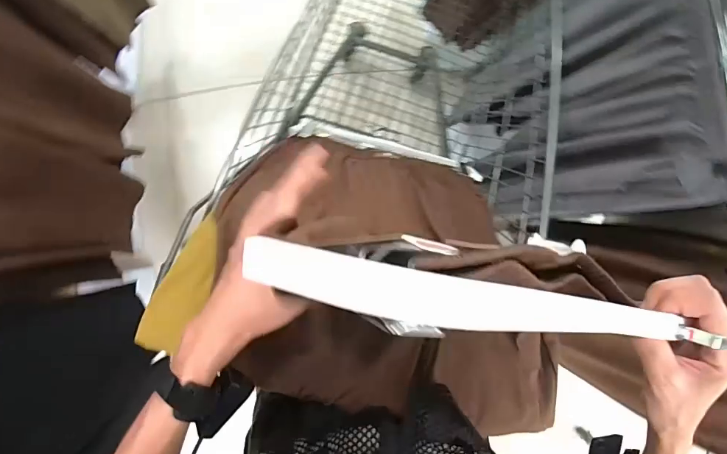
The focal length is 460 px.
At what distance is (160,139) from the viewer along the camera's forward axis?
1330mm

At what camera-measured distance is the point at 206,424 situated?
353 millimetres

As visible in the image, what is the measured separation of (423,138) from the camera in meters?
0.97

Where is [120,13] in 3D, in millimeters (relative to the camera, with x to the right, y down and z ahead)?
(-539, -508, 840)

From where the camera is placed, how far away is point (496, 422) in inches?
19.66

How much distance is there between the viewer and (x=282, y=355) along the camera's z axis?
1.465ft

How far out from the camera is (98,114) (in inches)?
31.04

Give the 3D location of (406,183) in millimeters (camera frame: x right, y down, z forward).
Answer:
(69, -72, 736)

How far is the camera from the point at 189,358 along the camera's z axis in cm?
32.0

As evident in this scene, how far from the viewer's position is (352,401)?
0.46 m

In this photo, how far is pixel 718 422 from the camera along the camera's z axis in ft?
1.74
